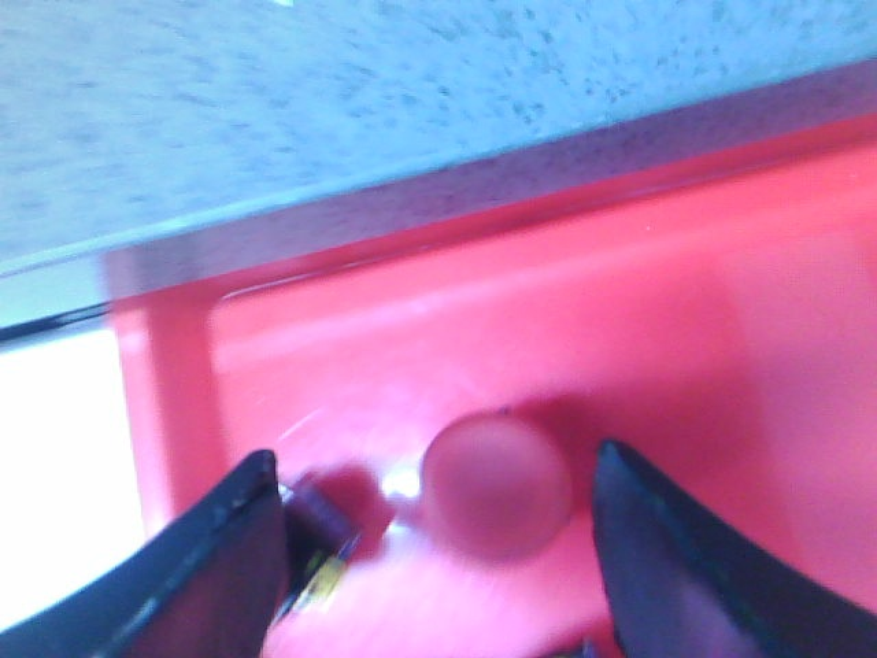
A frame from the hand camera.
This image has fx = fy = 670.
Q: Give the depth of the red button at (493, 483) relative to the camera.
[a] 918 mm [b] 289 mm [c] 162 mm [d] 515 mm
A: c
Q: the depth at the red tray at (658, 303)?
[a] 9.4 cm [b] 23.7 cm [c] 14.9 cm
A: b
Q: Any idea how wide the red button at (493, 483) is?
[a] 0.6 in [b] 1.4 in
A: b
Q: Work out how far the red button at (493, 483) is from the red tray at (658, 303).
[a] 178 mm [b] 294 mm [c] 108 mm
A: c
